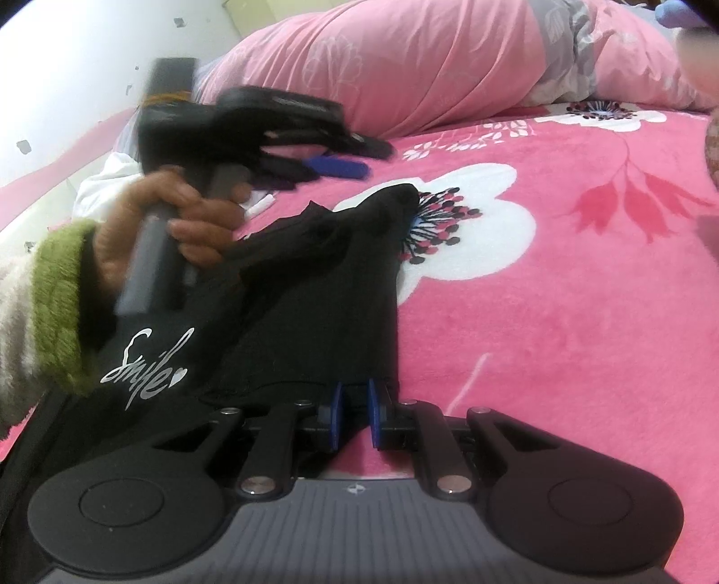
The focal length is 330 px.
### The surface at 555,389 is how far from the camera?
0.116 m.

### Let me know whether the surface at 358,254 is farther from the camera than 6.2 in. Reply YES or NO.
YES.

